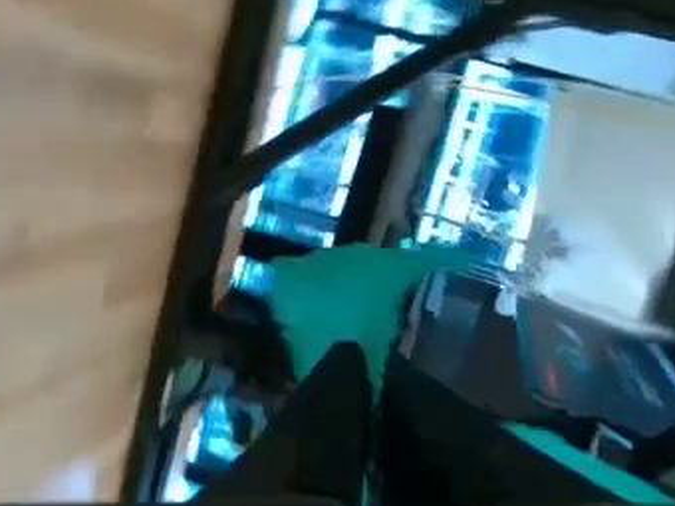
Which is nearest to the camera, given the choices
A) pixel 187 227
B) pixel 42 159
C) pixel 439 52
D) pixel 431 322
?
pixel 42 159

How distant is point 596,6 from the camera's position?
474 millimetres

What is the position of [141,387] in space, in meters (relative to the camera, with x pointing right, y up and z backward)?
(-0.178, -0.122, -0.573)

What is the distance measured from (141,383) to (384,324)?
1.664ft

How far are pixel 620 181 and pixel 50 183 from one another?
3.113 m

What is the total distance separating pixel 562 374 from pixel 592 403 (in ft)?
0.259

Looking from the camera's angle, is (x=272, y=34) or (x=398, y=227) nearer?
(x=272, y=34)

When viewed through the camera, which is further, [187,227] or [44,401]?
[187,227]

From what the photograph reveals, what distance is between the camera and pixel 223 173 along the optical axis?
0.544 meters

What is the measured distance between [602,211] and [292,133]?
287.1 cm

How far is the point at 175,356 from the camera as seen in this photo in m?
0.576

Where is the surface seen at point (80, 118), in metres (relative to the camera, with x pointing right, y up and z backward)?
(-0.148, 0.078, -0.363)

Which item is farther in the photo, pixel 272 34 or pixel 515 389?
pixel 515 389

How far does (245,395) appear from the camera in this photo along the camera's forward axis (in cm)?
55.6

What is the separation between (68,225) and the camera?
38.1 cm

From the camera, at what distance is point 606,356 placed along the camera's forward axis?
3.907 feet

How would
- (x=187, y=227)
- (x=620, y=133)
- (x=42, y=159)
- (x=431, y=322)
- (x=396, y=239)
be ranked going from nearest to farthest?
(x=42, y=159), (x=187, y=227), (x=396, y=239), (x=431, y=322), (x=620, y=133)

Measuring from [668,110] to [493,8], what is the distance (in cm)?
292.4

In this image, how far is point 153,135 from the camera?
0.456m

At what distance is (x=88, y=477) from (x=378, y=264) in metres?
0.486

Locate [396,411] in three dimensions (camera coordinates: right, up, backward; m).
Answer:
(0.007, -0.020, -0.081)

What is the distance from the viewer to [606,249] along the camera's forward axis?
3110mm

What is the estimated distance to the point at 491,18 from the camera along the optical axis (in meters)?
0.496
